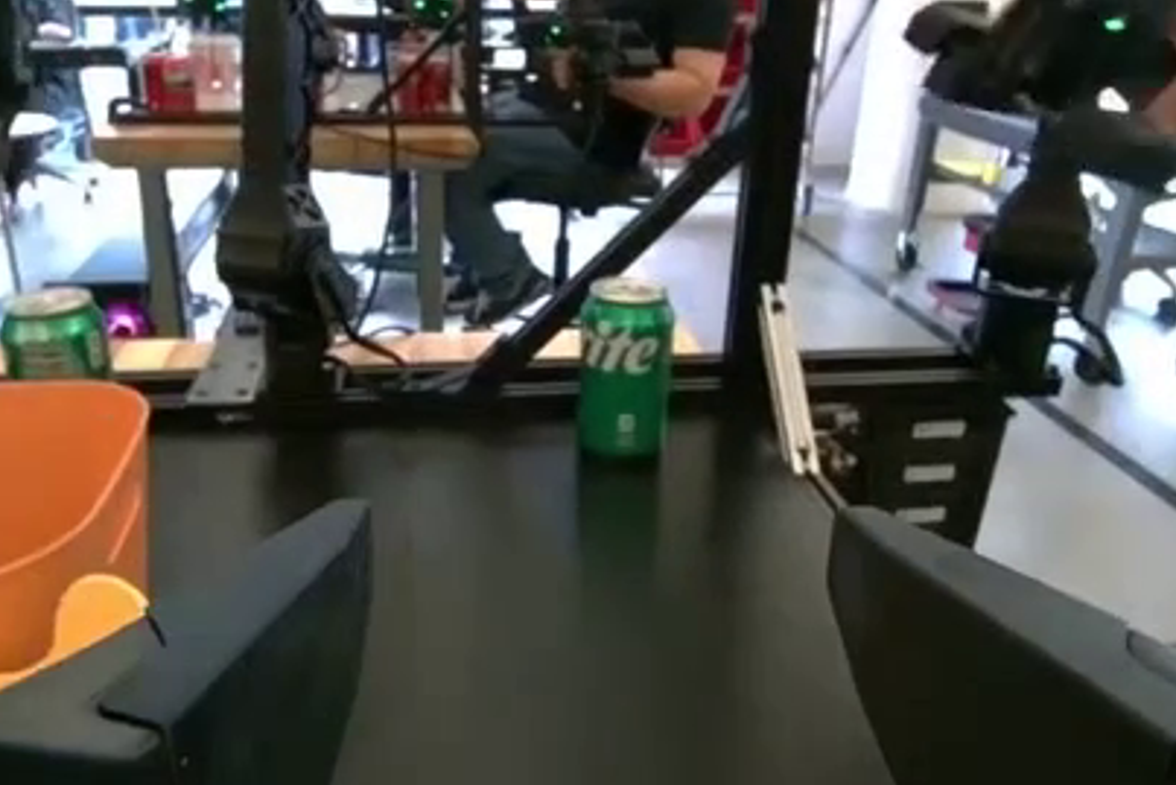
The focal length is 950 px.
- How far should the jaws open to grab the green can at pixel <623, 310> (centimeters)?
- 6.1 cm
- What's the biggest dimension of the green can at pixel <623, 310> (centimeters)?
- 12.8 cm
